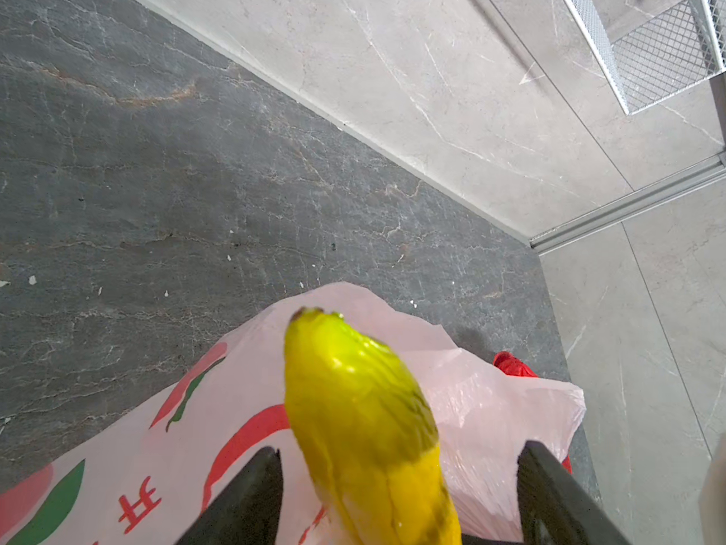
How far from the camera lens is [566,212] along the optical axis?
2.567 feet

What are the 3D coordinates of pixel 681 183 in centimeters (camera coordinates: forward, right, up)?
(67.5, 63.3, 16.5)

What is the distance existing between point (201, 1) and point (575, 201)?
0.721 metres

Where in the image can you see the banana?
(360,401)

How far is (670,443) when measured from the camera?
2.108ft

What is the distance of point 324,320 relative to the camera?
0.230ft

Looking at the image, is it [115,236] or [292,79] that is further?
[292,79]

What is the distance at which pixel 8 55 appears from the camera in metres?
0.284

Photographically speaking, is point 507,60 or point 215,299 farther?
point 507,60

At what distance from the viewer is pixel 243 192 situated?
373mm

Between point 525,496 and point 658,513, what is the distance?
82.5cm

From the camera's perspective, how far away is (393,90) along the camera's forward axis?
49.3 cm

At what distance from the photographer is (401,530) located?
0.080m

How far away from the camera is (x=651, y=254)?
0.711 metres

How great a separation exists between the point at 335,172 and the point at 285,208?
0.099 meters

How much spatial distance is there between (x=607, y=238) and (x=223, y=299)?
0.809 metres

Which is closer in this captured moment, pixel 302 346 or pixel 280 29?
pixel 302 346

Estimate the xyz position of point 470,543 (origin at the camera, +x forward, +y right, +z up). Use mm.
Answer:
(131, 38, -88)
